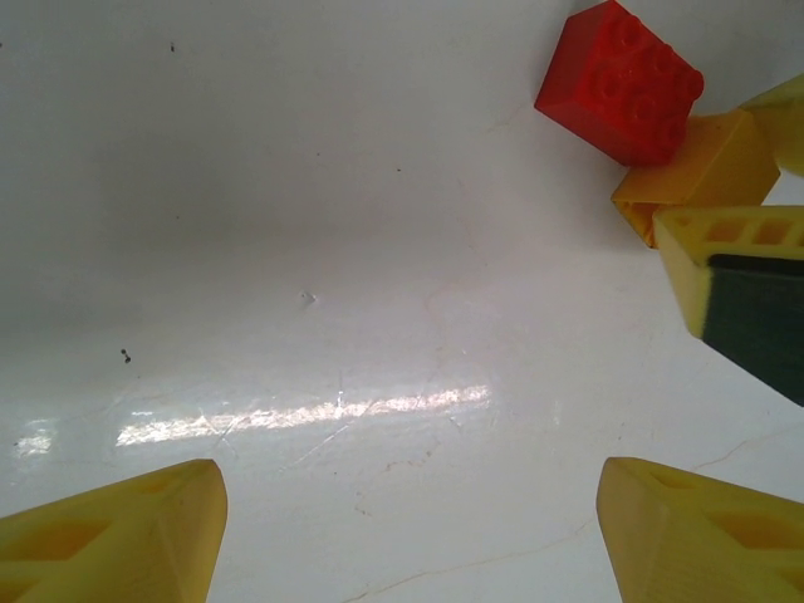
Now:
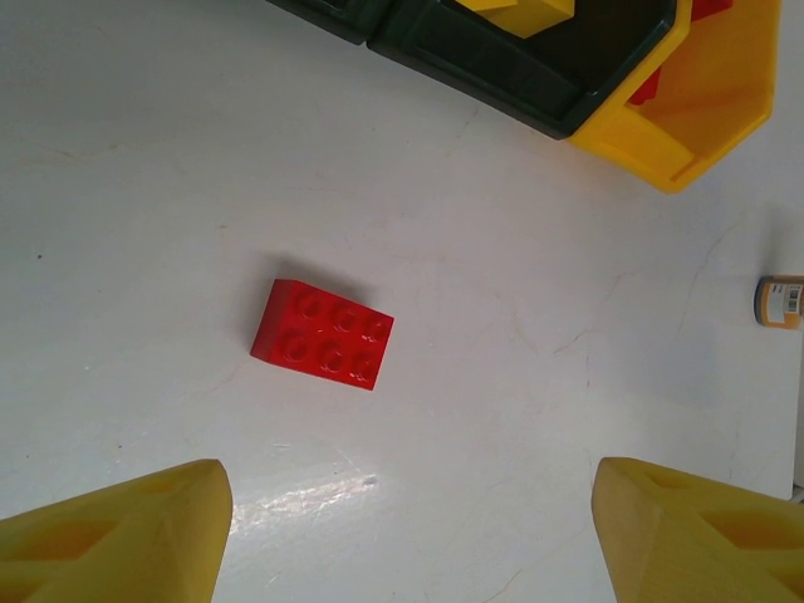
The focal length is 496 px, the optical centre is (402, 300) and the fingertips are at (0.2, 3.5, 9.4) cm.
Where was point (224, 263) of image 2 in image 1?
out of view
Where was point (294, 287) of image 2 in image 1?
[609, 9]
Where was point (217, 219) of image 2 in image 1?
out of view
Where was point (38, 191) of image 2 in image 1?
out of view
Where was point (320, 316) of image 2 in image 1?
[638, 47]
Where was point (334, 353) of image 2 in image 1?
[645, 99]
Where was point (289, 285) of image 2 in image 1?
[603, 8]
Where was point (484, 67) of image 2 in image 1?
out of view
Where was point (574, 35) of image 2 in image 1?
out of view
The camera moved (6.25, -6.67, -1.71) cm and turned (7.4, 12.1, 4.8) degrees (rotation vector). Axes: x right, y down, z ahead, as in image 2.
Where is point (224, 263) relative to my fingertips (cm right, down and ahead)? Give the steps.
Match in image 1: out of view, so can't triangulate
Estimated depth ~ 18.4 cm
Right of the camera = (x - centre x) * depth / focal length = (224 - 402) * 18.4 / 496 = -6.6 cm
Down from the camera = (y - centre y) * depth / focal length = (263 - 300) * 18.4 / 496 = -1.4 cm
Offset = (right, down, depth) - fingertips = (-6.6, -1.4, 18.4) - (0.2, 3.5, 9.4) = (-6.8, -4.9, 9.0) cm
Between the fingers? no
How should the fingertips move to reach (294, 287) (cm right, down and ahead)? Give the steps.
Match in image 1: (609, 9)
Lens distortion: small
Without the rotation = (609, 9) rotated by (-7.4, -12.1, -4.8) degrees = (466, 92)
Disparity in y = 92 - 287 = -195 px
Pixels from centre = 92 - 300 = -208 px
Depth = (focal length * move down - pixels from centre * move ahead) / disparity = (496 * (-6.67) - (-208) * (-1.71)) / (-195) = (-3308.32 - 355.68) / (-195) = -3664 / (-195) = 18.8 cm
Right of the camera = (x - centre x) * depth / focal length = (294 - 402) * 18.8 / 496 = -4.1 cm
Down from the camera = (y - centre y) * depth / focal length = (287 - 300) * 18.8 / 496 = -0.5 cm
Offset = (right, down, depth) - fingertips = (-4.1, -0.5, 18.8) - (0.2, 3.5, 9.4) = (-4.3, -4.0, 9.4) cm
Between the fingers? no
